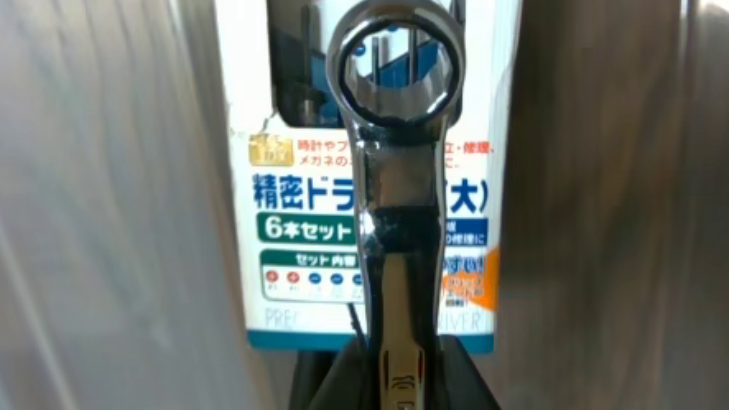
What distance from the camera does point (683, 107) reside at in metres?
0.169

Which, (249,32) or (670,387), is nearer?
(249,32)

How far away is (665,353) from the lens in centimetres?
20.6

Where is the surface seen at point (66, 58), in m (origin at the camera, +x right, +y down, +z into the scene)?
(-0.099, -0.049, 0.182)

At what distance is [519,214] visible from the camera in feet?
0.619

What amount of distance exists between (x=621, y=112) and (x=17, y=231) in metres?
0.224

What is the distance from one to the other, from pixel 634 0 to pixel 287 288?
5.38 inches

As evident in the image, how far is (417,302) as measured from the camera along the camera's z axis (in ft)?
0.260

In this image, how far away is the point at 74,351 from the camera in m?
0.231

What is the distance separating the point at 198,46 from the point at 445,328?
119 millimetres

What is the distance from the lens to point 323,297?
6.09 inches

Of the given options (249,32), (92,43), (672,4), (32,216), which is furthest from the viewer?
(32,216)

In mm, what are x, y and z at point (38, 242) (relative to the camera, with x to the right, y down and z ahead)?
(-124, 14, 211)

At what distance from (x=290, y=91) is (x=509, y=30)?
0.184 ft

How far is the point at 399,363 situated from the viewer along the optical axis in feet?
0.263

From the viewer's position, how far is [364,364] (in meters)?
0.084

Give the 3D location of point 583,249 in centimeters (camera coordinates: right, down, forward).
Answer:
(8.0, 1.6, 19.2)

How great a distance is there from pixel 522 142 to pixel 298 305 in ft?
0.297

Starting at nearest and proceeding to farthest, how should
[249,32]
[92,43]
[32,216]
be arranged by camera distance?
[249,32], [92,43], [32,216]

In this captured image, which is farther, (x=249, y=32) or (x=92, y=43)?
(x=92, y=43)

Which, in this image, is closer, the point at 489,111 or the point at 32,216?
the point at 489,111

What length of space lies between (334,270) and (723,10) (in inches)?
5.63

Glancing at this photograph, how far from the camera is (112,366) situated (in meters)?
0.232
